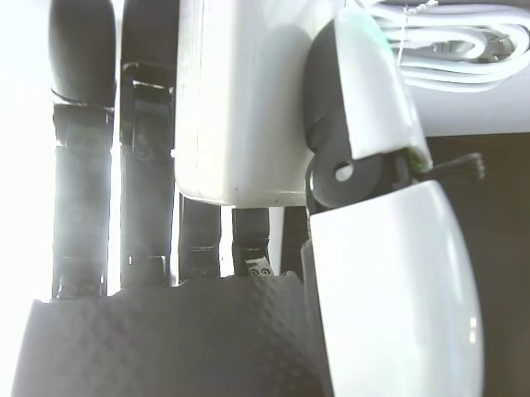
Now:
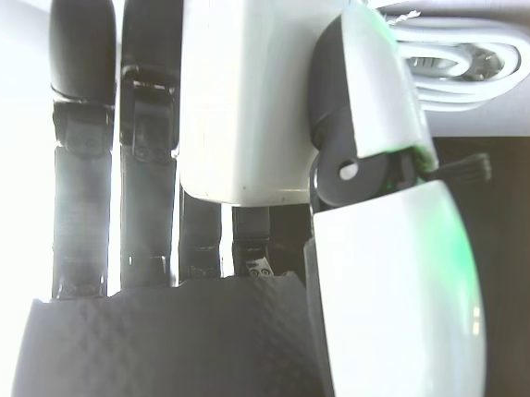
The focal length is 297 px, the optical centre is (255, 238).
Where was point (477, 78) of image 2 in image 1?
[492, 59]
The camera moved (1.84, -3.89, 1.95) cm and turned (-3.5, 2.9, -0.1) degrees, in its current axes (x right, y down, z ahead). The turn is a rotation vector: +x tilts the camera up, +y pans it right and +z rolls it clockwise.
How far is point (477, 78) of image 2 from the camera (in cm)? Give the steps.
Same point in image 1: (492, 59)
Lens distortion: too large to triangulate
Depth ~ 19.2 cm
